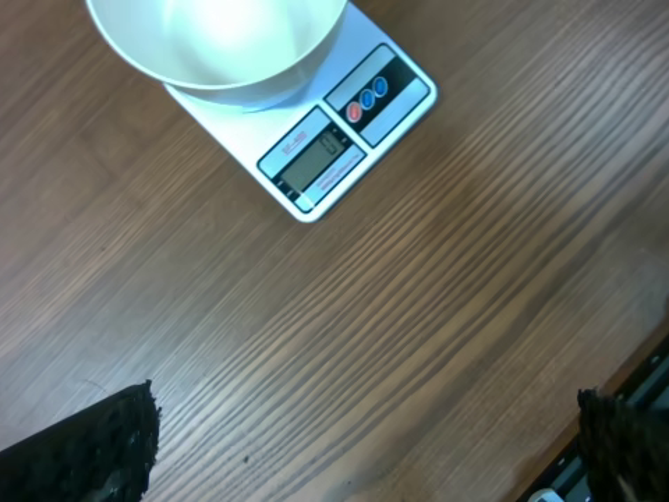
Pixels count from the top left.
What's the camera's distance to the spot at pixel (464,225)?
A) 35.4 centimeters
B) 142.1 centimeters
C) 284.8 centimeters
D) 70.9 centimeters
A)
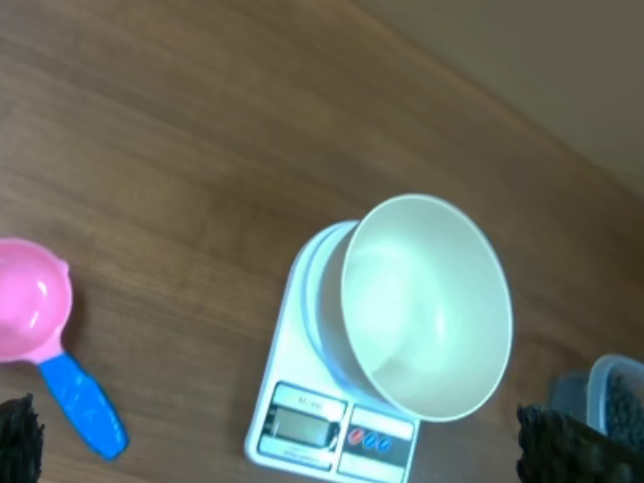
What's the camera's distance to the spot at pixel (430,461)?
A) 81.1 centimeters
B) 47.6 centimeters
B)
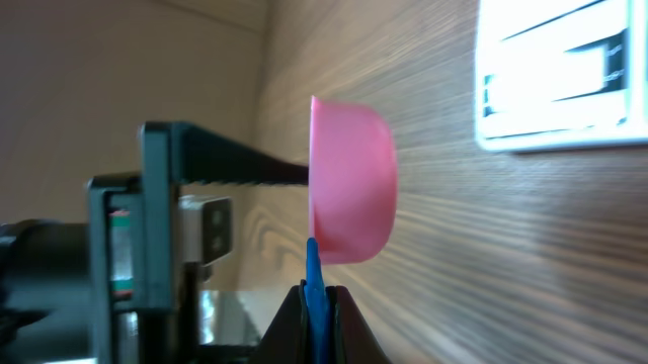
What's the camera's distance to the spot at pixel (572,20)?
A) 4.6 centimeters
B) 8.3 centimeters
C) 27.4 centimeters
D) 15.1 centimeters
D)
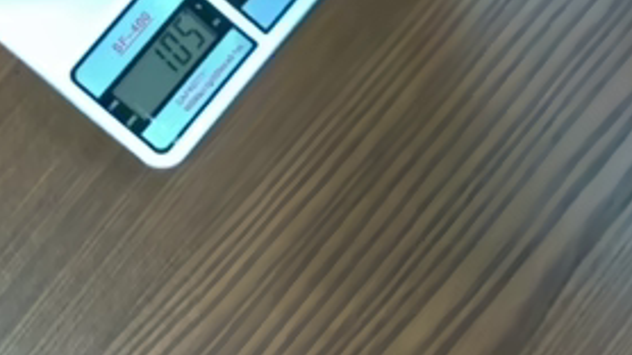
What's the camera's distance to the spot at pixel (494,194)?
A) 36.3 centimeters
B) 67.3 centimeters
A)
